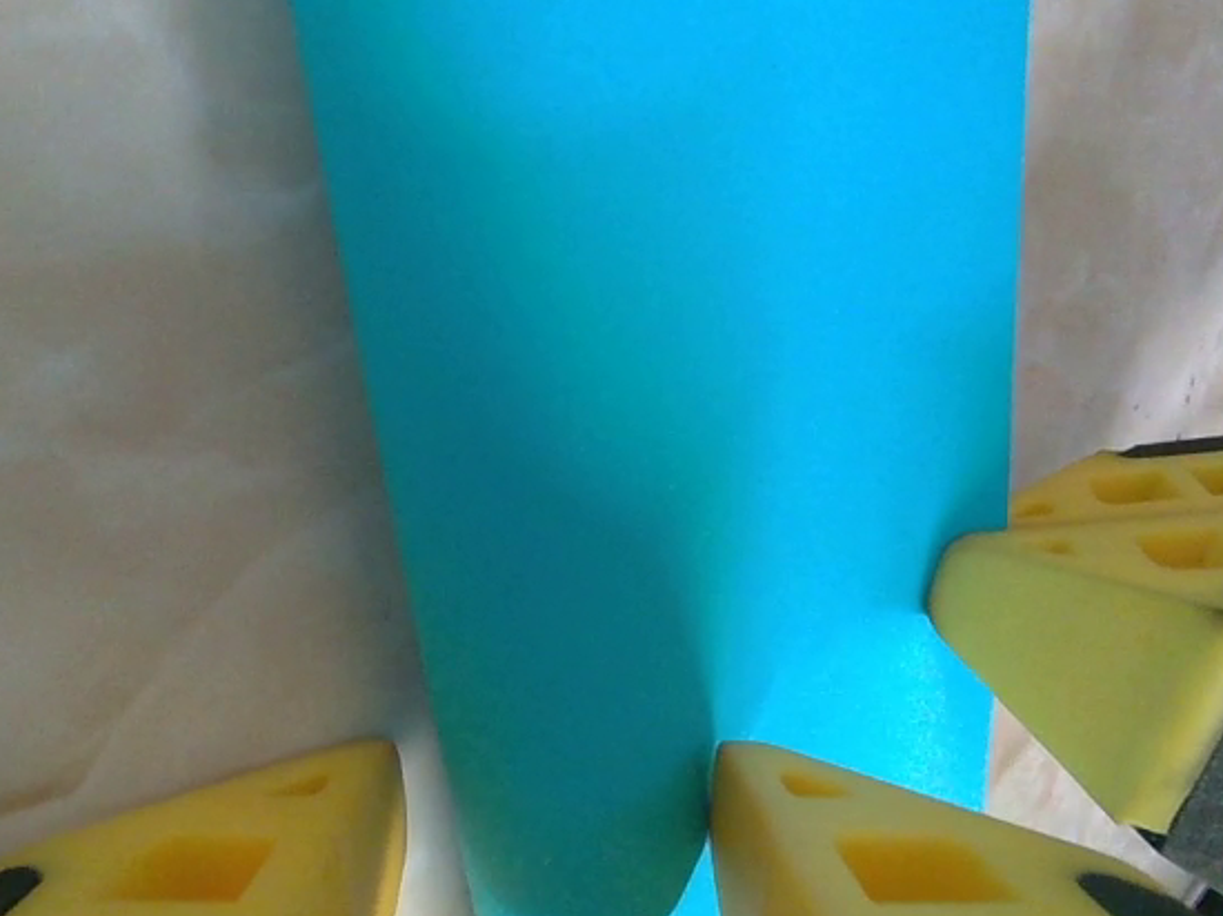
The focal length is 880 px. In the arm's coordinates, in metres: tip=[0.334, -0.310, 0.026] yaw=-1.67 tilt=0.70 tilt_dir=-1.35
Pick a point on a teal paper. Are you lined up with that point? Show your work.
Teal paper: at (679, 183)
Spot straight below the gripper: (555, 782)
Offset right in the picture: about 0.007 m
Offset up in the picture: about 0.062 m
Picture right, in the arm's axes = (cos(yaw), sin(yaw)) = (cos(-1.67), sin(-1.67)) = (-0.099, -0.995)
Picture up, in the arm's axes = (-sin(yaw), cos(yaw)) = (0.995, -0.099)
Move = offset right * picture right + offset up * picture up = 0.007 * (-0.099, -0.995) + 0.062 * (0.995, -0.099) = (0.061, -0.013) m
New position = tip + move = (0.334, -0.310) + (0.061, -0.013) = (0.395, -0.323) m
Length of the move = sqrt(0.061^2 + (-0.013)^2) = 0.062 m
Lined up (within 0.02 m)? 0.062 >= 0.02, so no
